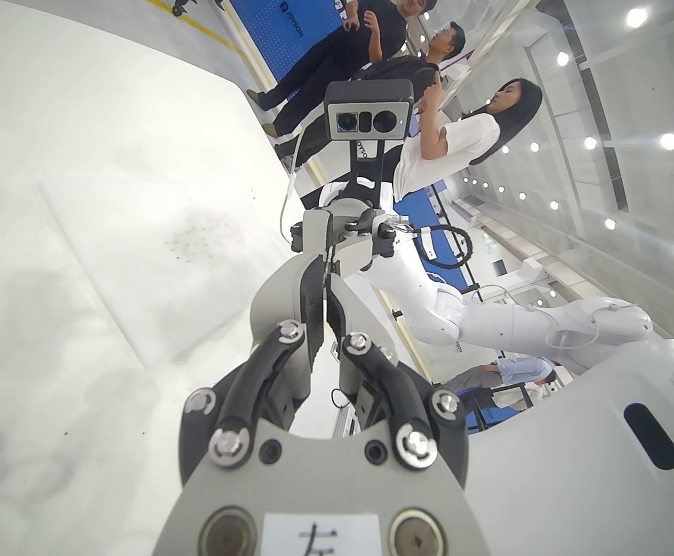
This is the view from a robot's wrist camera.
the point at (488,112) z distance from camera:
115.3 centimetres
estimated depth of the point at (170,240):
30.5 centimetres
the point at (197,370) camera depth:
27.9 centimetres
